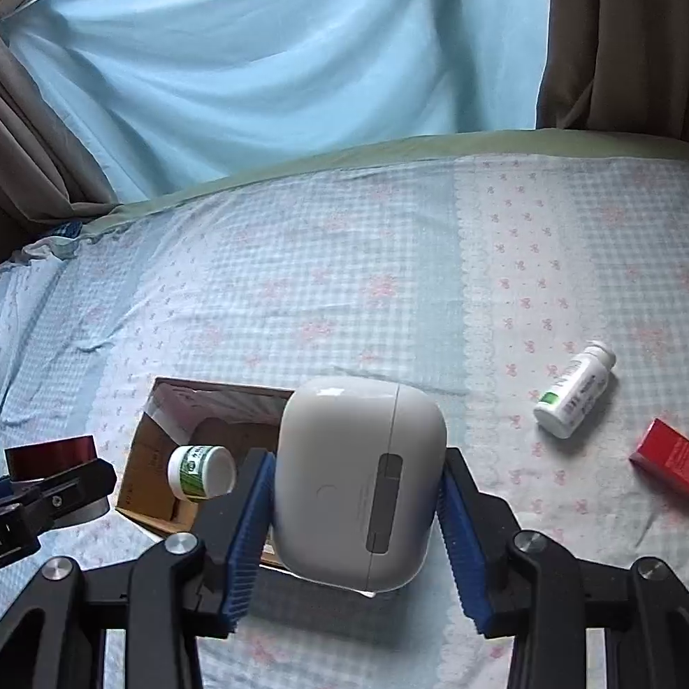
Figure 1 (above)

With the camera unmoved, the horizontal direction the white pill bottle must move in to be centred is left.
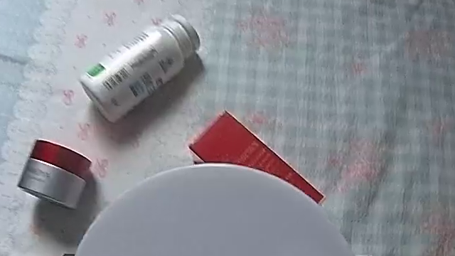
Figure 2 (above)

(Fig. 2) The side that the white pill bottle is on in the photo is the left.
